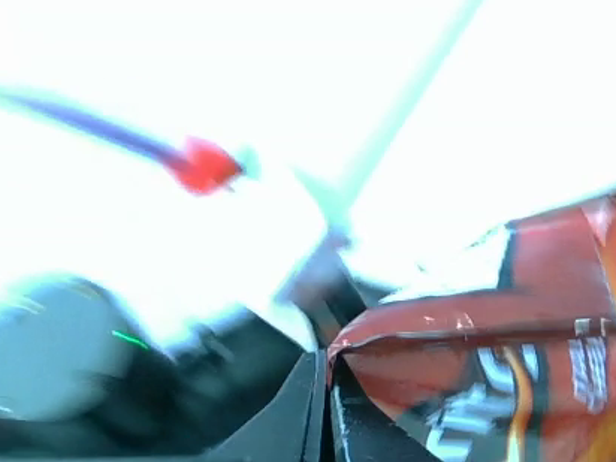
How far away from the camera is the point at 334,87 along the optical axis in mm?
740

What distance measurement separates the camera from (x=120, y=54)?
593 millimetres

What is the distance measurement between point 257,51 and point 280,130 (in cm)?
9.7

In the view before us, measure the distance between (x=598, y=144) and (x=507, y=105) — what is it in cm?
12.8

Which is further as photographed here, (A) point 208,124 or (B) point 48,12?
(A) point 208,124

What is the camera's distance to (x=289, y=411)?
98 millimetres

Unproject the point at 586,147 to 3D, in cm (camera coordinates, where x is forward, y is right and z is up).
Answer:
(60.4, 28.8, 8.6)

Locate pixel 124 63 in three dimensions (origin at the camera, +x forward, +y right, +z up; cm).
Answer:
(60.0, -18.0, 16.4)

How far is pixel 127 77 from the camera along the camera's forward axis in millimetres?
606

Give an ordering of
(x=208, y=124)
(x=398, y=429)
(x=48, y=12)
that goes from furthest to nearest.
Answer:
(x=208, y=124) > (x=48, y=12) > (x=398, y=429)

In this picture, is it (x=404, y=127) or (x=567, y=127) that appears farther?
(x=404, y=127)

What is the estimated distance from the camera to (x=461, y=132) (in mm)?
723

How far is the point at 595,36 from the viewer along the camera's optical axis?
64.7 cm

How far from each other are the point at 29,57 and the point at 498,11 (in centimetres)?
54.8

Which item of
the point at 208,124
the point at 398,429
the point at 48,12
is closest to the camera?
the point at 398,429

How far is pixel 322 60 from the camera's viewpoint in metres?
0.715

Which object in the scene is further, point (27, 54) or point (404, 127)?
point (404, 127)

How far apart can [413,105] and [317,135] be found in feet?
0.491

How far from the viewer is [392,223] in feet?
2.434

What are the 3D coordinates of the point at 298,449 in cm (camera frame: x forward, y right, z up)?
(8.1, -0.1, -3.1)

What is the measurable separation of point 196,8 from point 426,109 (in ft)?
1.046

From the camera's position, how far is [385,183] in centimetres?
77.7

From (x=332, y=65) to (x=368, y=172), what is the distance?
162 millimetres
